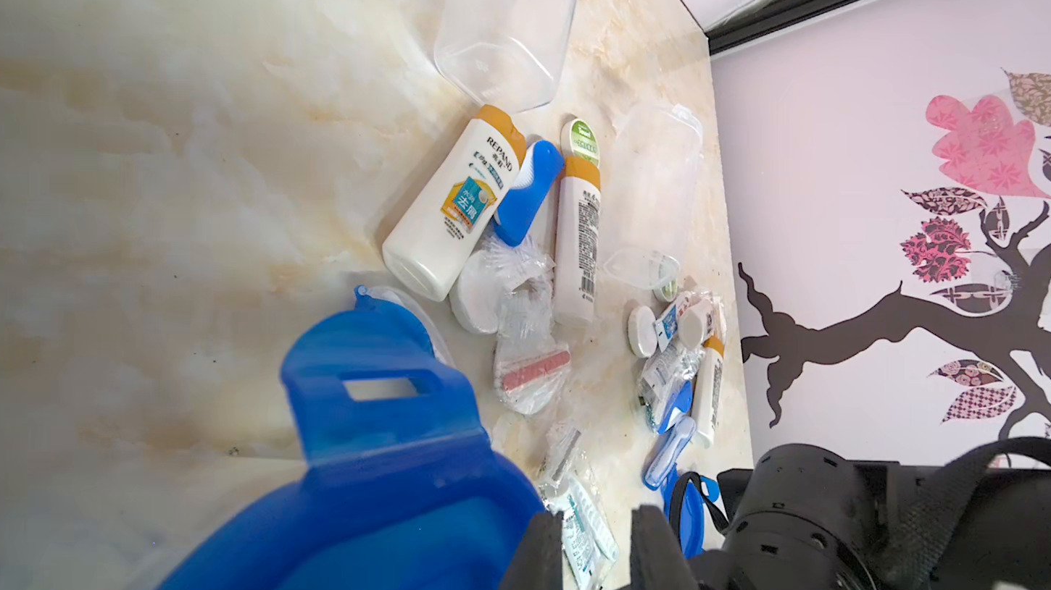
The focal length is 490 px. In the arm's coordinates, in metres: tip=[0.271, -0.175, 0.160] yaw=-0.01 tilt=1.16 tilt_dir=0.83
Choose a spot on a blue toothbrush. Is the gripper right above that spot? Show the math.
Blue toothbrush: at (528, 189)
Spot straight below the gripper: (237, 482)
Gap right in the image ≈ 0.140 m
Gap up in the image ≈ 0.159 m
Image right, in the arm's axes = (cos(yaw), sin(yaw)) = (cos(-0.01), sin(-0.01)) = (1.000, -0.010)
Image up, in the arm's axes = (-sin(yaw), cos(yaw)) = (0.010, 1.000)
Move = gap right * image right + gap up * image up = 0.140 * (1.000, -0.010) + 0.159 * (0.010, 1.000) = (0.142, 0.158) m
New position = tip + move = (0.271, -0.175) + (0.142, 0.158) = (0.413, -0.017) m
Length of the move = sqrt(0.142^2 + 0.158^2) = 0.212 m
Lined up (within 0.02 m)? 0.212 >= 0.02, so no
